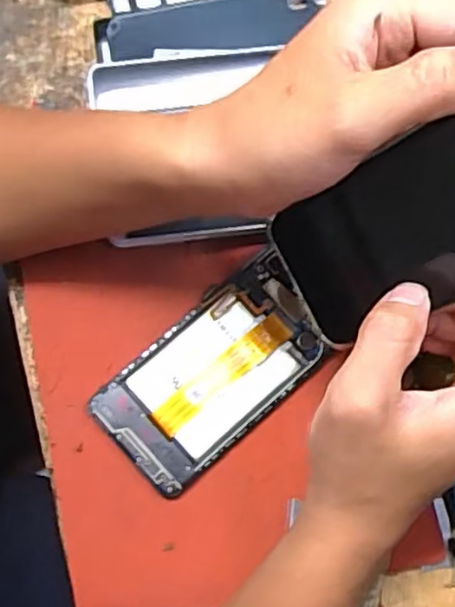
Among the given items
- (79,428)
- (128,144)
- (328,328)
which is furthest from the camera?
(79,428)

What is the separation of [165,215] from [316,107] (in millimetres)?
99

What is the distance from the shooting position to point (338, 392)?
10.25 inches

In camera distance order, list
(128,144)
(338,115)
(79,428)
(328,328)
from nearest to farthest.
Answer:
(338,115)
(128,144)
(328,328)
(79,428)

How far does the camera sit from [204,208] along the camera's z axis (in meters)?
0.313

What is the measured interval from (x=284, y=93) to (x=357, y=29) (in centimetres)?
3.4

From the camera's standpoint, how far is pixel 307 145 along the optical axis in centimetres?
25.5

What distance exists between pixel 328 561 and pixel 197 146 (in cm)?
18.6

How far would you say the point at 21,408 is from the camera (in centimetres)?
54.3

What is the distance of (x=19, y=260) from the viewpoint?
392 mm

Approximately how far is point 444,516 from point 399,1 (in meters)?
0.260

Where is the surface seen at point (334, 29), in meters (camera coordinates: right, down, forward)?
(0.040, -0.102, 0.263)

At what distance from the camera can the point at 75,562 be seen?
346 mm

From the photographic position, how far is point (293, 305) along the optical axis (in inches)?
15.24

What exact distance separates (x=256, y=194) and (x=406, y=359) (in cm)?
9.2

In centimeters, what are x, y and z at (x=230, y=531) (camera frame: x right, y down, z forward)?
(0.1, 12.6, 35.3)

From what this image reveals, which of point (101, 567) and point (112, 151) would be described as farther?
point (101, 567)

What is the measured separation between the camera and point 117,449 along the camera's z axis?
0.363 meters

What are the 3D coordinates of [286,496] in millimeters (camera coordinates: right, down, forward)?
(33, 108, 360)

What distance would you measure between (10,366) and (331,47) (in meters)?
0.391

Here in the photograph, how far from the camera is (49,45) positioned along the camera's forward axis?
0.440 m

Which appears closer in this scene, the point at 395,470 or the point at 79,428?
the point at 395,470
